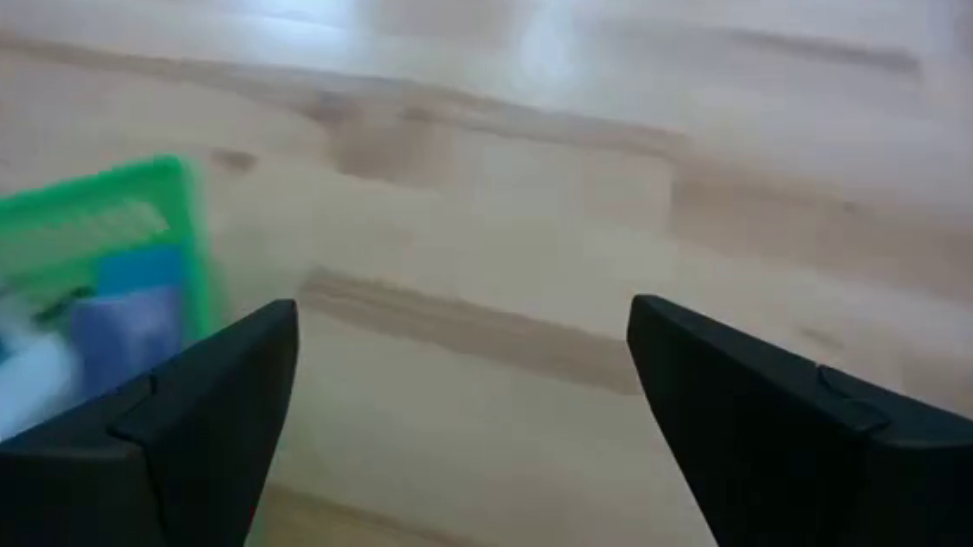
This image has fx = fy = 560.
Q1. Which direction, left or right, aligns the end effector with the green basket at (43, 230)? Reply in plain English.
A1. It's left for the green basket at (43, 230).

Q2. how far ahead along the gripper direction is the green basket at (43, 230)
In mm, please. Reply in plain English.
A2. That'd be 68 mm.

